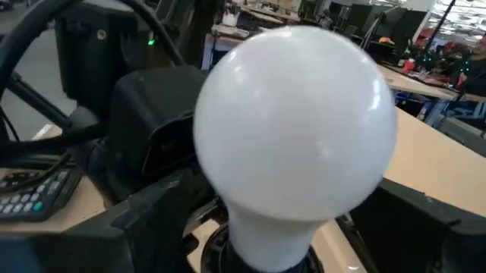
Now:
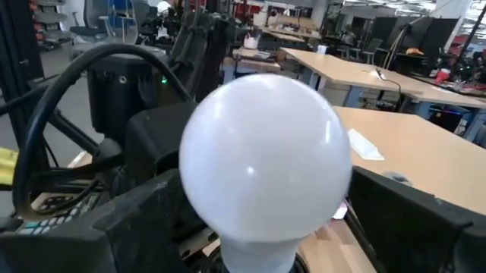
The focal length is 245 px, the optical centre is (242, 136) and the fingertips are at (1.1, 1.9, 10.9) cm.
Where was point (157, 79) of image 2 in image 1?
[144, 39]
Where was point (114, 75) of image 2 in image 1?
[91, 28]
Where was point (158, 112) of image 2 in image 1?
[154, 74]
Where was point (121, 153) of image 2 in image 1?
[98, 123]
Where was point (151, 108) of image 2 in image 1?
[144, 68]
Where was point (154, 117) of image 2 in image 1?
[149, 80]
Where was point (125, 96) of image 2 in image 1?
[104, 56]
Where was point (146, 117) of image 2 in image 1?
[140, 79]
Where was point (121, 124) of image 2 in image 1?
[99, 90]
